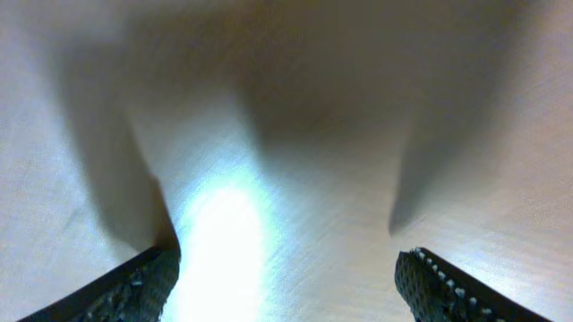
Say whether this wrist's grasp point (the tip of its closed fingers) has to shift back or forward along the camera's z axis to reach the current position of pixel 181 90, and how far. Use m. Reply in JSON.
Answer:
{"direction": "back", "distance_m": 0.020}

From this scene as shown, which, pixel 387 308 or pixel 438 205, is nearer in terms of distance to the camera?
pixel 438 205

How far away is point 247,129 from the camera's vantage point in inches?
3.23

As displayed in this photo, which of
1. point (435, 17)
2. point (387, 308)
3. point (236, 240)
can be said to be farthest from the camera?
point (387, 308)

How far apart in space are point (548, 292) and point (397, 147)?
0.421 feet

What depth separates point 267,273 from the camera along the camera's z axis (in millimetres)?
108

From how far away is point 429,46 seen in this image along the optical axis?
0.080 meters

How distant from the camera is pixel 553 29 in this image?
8.4cm

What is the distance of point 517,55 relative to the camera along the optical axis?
3.36 inches

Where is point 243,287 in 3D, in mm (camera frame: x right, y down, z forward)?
(-17, 47, 109)

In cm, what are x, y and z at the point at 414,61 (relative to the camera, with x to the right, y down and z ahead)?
(3.5, -2.8, 8.1)

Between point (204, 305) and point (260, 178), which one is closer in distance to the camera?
point (260, 178)

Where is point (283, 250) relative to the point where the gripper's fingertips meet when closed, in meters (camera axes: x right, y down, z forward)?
(-0.001, -0.002, 0.009)

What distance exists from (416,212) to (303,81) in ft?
0.212

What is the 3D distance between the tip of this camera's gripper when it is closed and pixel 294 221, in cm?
1.4

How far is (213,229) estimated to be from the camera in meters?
0.095

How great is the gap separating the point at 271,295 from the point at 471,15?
113mm

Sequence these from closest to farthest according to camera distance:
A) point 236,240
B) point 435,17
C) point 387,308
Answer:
point 435,17
point 236,240
point 387,308

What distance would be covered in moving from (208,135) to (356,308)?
0.098 meters

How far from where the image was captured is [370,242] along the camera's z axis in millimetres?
109

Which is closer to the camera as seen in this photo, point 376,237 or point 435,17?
point 435,17

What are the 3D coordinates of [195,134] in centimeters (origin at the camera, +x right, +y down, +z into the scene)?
(-2.6, -0.7, 8.1)

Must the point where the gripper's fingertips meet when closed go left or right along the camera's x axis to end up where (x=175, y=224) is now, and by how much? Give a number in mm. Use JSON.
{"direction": "left", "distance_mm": 35}

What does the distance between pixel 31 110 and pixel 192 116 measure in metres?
0.038

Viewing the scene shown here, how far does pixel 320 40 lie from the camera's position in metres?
0.075

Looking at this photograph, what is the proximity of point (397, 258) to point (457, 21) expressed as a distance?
0.272ft

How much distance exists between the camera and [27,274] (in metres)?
0.092
